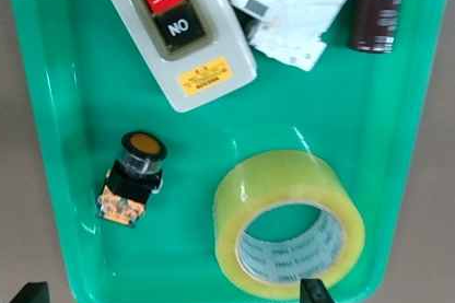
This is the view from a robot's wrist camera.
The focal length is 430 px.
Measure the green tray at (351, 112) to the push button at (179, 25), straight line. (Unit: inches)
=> 6.2
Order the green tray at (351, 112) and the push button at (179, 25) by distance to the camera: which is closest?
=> push button
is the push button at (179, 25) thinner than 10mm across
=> no
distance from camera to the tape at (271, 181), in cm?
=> 30.2
